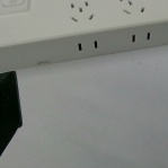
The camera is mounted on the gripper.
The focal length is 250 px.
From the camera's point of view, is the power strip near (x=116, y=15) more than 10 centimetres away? yes
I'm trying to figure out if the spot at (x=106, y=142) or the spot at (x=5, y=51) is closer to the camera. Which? the spot at (x=106, y=142)
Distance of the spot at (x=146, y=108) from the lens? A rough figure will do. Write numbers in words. sixteen centimetres
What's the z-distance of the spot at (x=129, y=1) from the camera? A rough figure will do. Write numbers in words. twenty-one centimetres
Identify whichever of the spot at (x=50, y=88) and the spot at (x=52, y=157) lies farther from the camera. the spot at (x=50, y=88)
